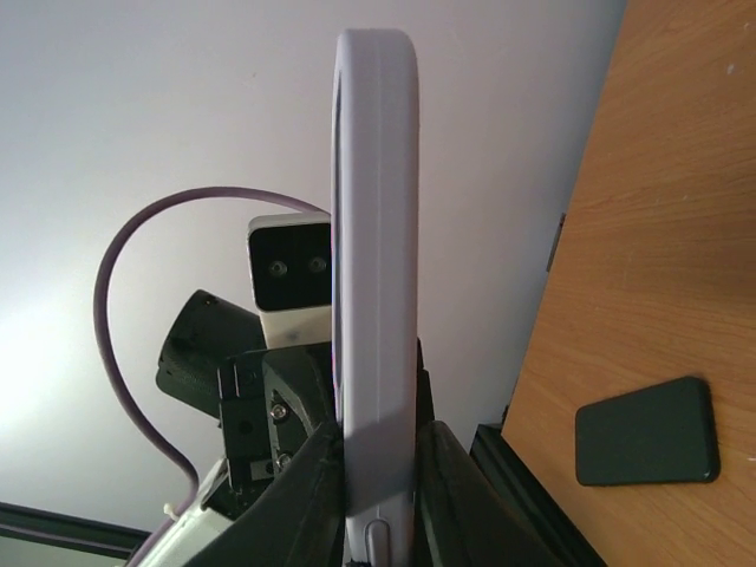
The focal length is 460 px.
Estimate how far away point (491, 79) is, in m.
0.661
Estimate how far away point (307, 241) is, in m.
0.213
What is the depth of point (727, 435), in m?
0.292
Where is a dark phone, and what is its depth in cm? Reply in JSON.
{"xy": [652, 434], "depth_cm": 34.5}
